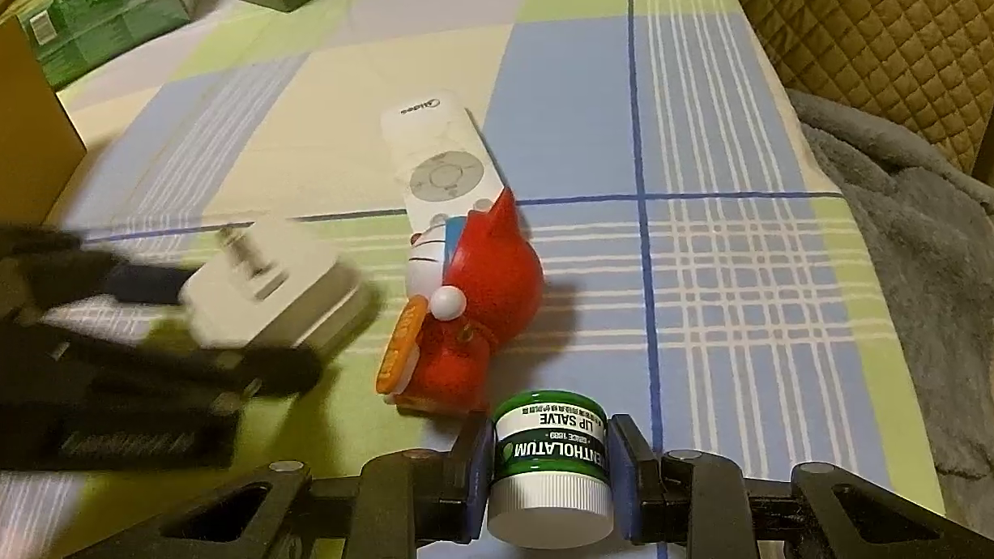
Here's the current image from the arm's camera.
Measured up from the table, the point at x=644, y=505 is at 7.4 cm.
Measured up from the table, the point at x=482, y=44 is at 0.0 cm.
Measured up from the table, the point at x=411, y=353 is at 3.8 cm.
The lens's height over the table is 17.2 cm.
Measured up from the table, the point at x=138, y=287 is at 4.0 cm.
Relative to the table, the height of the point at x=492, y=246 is 4.1 cm.
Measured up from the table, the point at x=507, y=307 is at 2.8 cm.
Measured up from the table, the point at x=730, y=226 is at 0.0 cm.
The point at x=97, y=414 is 8.0 cm above the table.
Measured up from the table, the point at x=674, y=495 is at 7.4 cm.
